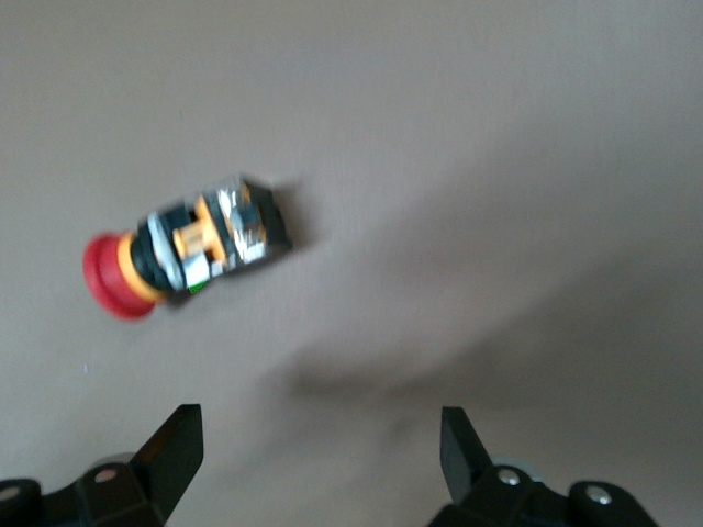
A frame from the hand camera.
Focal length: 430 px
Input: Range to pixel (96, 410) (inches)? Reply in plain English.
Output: The camera sees pixel (96, 410) at a depth of 8.2 in.
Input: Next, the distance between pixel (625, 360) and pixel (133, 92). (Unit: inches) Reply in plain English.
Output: The actual distance between pixel (625, 360) and pixel (133, 92) is close to 9.5 in.
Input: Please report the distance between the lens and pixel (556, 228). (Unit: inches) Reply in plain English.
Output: As far as I can tell, pixel (556, 228) is 6.7 in from the camera.
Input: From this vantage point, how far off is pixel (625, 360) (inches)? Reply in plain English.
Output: From where the picture was taken, pixel (625, 360) is about 6.7 in away.
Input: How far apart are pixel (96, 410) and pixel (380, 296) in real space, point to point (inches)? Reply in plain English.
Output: The Euclidean distance from pixel (96, 410) to pixel (380, 296) measures 6.0 in.
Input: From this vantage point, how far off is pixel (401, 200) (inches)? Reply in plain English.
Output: The distance between the lens and pixel (401, 200) is 7.0 in.
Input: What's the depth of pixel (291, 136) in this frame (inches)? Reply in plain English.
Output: Pixel (291, 136) has a depth from the camera of 7.2 in.
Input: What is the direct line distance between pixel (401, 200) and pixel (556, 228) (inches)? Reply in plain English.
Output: As the crow flies, pixel (401, 200) to pixel (556, 228) is 2.5 in.
